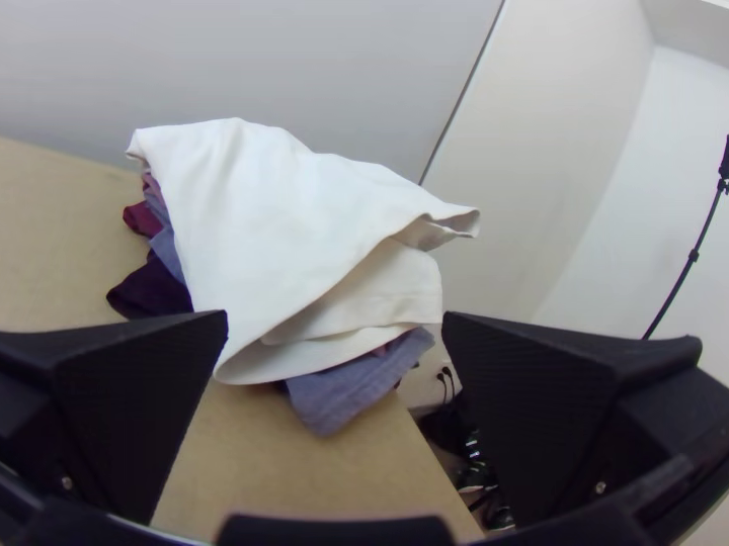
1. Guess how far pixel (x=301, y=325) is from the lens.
Looks like 210 millimeters.
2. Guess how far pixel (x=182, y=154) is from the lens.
Looks like 246 millimeters.
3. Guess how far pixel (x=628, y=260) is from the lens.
Looks like 1101 millimeters.
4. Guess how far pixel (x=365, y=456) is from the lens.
Looks like 230 millimeters.
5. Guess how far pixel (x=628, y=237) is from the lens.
Looks like 1099 millimeters.
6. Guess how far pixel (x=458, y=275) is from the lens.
Looks like 1018 millimeters.
